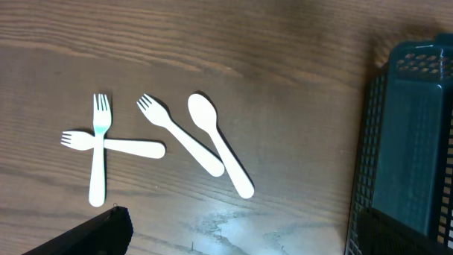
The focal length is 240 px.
Distance from the claw tips to the white spoon at 201,108 is estimated at 25.9 cm.
The lateral move that lines the hand up with the fork at 101,114 is 20.1 cm left.
Projected onto the approach axis, the distance from the fingertips to the fork at 101,114 comes to 25.5 cm.
